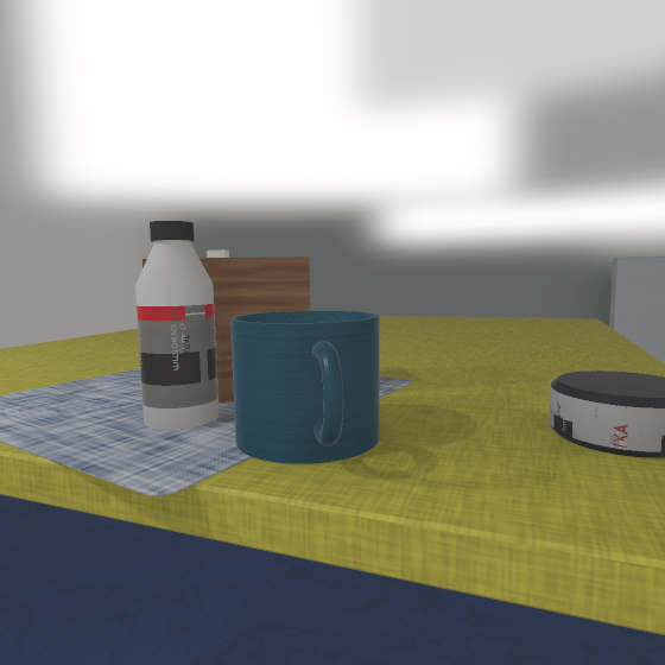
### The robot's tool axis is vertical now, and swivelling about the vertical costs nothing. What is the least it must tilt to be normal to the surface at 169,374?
90°

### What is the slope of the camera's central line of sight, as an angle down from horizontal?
7°

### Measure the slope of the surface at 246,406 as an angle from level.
90°

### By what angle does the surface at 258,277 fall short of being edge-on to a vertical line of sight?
0°

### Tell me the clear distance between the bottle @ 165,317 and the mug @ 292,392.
3.4 cm

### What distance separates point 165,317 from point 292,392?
11.9 cm

